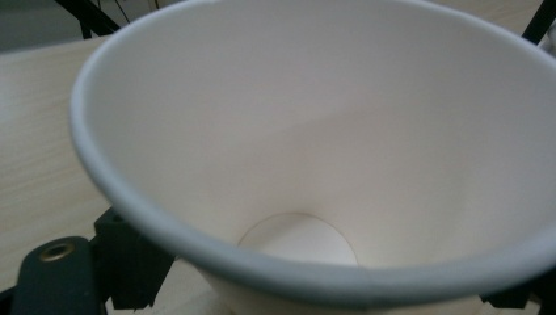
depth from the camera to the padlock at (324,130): Not found
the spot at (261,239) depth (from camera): 0.14m
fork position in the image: Not in view
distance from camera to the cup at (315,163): 0.12m
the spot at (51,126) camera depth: 0.20m
